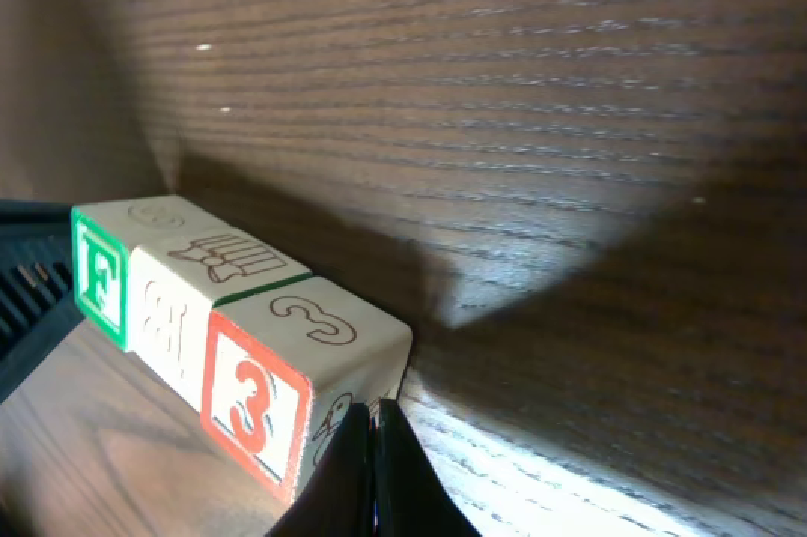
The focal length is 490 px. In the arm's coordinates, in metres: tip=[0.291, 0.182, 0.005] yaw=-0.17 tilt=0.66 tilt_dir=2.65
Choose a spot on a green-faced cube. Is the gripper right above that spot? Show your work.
Green-faced cube: at (116, 226)
Where the gripper would land: (413, 404)
Error right in the image ≈ -0.070 m
Error up in the image ≈ 0.037 m
Image right, in the arm's axes = (cos(yaw), sin(yaw)) = (cos(-0.17), sin(-0.17)) = (0.986, -0.169)
Image up, in the arm's axes = (-sin(yaw), cos(yaw)) = (0.169, 0.986)
Move = error right * image right + error up * image up = -0.070 * (0.986, -0.169) + 0.037 * (0.169, 0.986) = (-0.063, 0.048) m
Target = tip + move = (0.291, 0.182) + (-0.063, 0.048) = (0.228, 0.230) m
Length of the move = sqrt((-0.063)^2 + 0.048^2) = 0.079 m
Lined up (within 0.02 m)? 0.079 >= 0.02, so no
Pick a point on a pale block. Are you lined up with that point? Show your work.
Pale block: at (306, 355)
Where the gripper would land: (413, 404)
Error right in the image ≈ -0.007 m
Error up in the image ≈ 0.020 m
Image right, in the arm's axes = (cos(yaw), sin(yaw)) = (cos(-0.17), sin(-0.17)) = (0.986, -0.169)
Image up, in the arm's axes = (-sin(yaw), cos(yaw)) = (0.169, 0.986)
Move = error right * image right + error up * image up = -0.007 * (0.986, -0.169) + 0.020 * (0.169, 0.986) = (-0.004, 0.021) m
Target = tip + move = (0.291, 0.182) + (-0.004, 0.021) = (0.287, 0.203) m
Length of the move = sqrt((-0.004)^2 + 0.021^2) = 0.021 m
Lined up (within 0.02 m)? 0.021 >= 0.02, so no
